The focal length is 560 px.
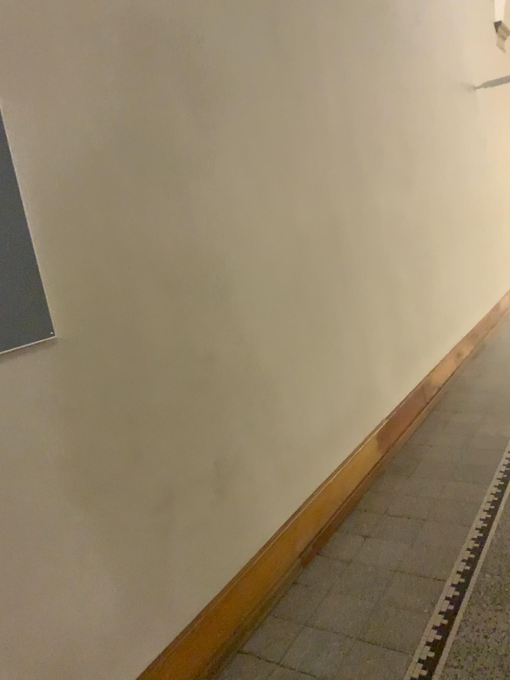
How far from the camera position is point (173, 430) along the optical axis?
5.96 ft

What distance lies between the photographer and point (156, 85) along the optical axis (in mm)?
1800

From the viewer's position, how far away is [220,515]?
2.02 m

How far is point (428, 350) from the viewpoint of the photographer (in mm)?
4102

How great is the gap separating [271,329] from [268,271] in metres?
0.24

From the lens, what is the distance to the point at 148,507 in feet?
5.62

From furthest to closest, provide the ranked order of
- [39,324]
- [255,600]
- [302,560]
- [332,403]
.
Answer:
[332,403]
[302,560]
[255,600]
[39,324]

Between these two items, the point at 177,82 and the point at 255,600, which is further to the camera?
the point at 255,600

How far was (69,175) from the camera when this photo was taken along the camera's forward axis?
4.96ft

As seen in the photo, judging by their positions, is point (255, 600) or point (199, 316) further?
point (255, 600)

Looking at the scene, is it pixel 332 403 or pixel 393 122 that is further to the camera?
pixel 393 122

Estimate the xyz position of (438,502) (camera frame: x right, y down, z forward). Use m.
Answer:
(0.88, 0.81, 2.68)

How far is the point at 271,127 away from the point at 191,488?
1507 millimetres

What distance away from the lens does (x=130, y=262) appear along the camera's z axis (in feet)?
5.55

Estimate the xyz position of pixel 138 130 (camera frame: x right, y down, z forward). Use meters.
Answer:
(-0.36, -0.62, 1.73)

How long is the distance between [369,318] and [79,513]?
207 centimetres

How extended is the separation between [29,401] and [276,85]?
174cm

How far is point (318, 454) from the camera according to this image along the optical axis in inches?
104

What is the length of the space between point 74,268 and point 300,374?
1.27 meters

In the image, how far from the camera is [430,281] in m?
4.14

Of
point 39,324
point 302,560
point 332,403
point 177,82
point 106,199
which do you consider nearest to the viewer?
point 39,324

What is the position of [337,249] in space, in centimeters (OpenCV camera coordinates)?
(42, -42, 286)

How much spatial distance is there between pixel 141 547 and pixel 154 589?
153 mm
